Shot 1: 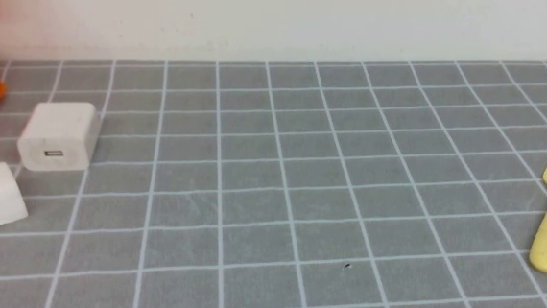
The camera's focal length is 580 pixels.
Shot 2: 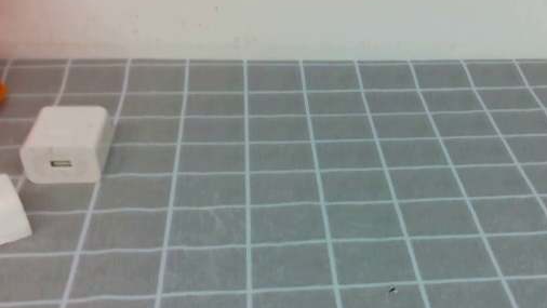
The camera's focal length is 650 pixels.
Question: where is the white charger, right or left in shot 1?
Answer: left

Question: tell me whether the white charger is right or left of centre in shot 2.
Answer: left

